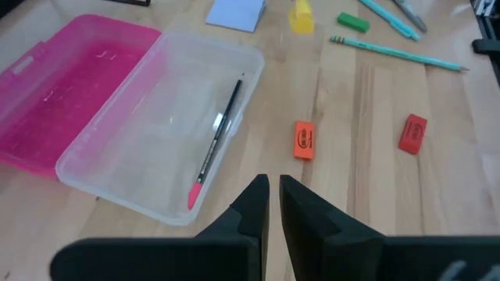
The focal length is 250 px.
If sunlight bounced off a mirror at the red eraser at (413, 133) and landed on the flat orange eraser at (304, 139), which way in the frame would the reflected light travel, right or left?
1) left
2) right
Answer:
1
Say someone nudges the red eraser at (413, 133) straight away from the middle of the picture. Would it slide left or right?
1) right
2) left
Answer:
1
